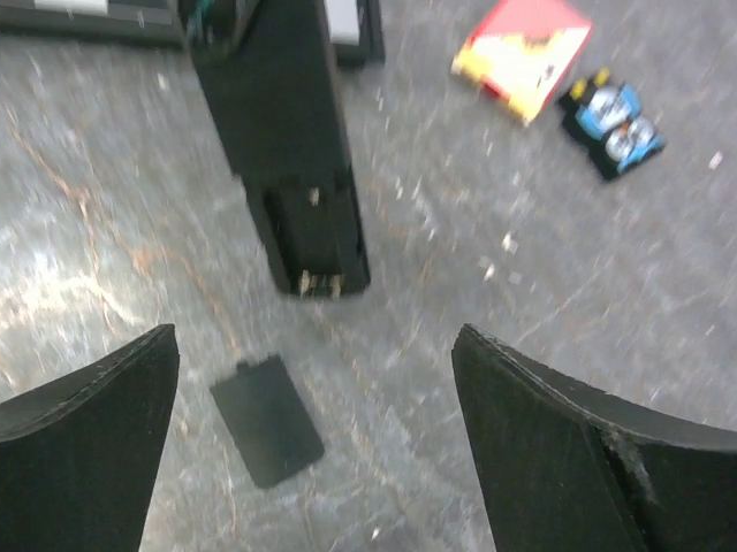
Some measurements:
Depth estimate for the surface at (337,492), please. No need to be exact. Reply in plain English.
The surface at (337,492) is at a depth of 25 cm.
Could you estimate how far the surface at (557,122) is from the camera? No need to be exact. Reply in plain English.
In this image, the depth of the surface at (557,122) is roughly 36 cm.
Compute the depth of the surface at (729,30) in camera coordinates. No need to be exact. Reply in plain English.
The depth of the surface at (729,30) is 45 cm.
Can you tell me which is farther away, the surface at (296,275) or the surface at (471,268)? Reply in plain English.
In terms of distance to the camera, between the surface at (296,275) and the surface at (471,268) the larger belongs to the surface at (471,268).
From this vantage point, how far off is the surface at (707,50)? No need to be exact. Reply in plain English.
The distance from the camera to the surface at (707,50) comes out to 43 cm.
Estimate how far from the lens the surface at (127,24) is. No need to be exact. Reply in plain English.
In camera coordinates, the surface at (127,24) has a depth of 25 cm.
How far is the surface at (127,24) to the surface at (471,268)? No need to be exact. Reply in plain English.
Between the surface at (127,24) and the surface at (471,268), the distance is 24 cm.
Could you work out the distance between the surface at (337,492) and the surface at (557,122)? No need to be exact. Reply in plain English.
Straight-line distance, the surface at (337,492) to the surface at (557,122): 28 cm.
